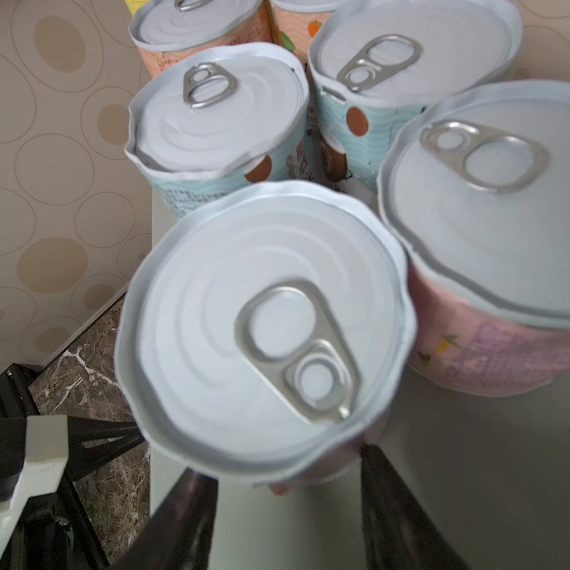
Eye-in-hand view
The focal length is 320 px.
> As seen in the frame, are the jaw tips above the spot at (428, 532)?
yes
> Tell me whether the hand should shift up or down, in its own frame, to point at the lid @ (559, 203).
up
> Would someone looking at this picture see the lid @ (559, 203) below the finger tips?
no
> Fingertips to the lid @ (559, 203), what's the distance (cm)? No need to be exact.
10
